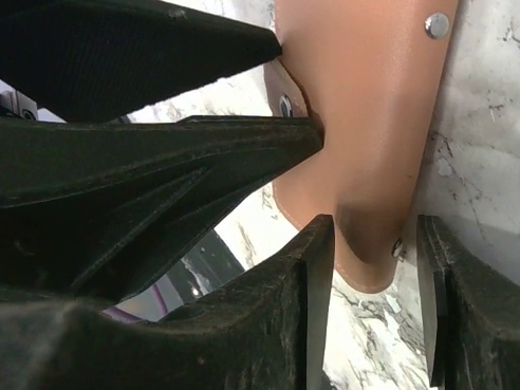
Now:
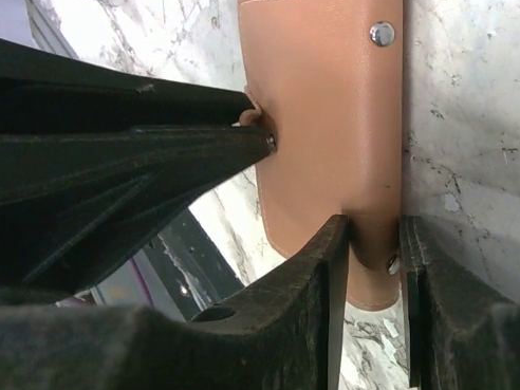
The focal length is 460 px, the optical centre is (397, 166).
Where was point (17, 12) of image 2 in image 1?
hidden
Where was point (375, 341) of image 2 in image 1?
[379, 320]
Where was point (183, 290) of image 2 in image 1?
[194, 291]
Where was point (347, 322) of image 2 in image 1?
[351, 304]
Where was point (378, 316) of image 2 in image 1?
[381, 294]
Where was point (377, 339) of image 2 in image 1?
[381, 317]
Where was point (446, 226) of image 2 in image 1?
[441, 192]
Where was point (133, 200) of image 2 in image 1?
moved
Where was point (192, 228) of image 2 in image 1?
hidden
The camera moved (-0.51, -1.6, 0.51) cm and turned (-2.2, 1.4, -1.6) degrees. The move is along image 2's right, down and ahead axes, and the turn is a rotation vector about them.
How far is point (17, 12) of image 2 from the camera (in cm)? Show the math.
Match in image 1: hidden, so can't triangulate
Depth ≈ 57.3 cm
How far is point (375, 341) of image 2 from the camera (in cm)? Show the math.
Match in image 1: (379, 320)
Lens distortion: small
Without the rotation = (379, 320) rotated by (2.2, -1.4, 1.6) degrees = (364, 300)
Disparity in y = 300 - 341 = -41 px
Pixels from centre = 300 - 166 = 134 px
Depth = (focal length * move down - pixels from centre * move ahead) / disparity = (460 * (-1.6) - 134 * 0.51) / (-41) = (-736 - 68.34) / (-41) = -804.34 / (-41) = 19.6 cm
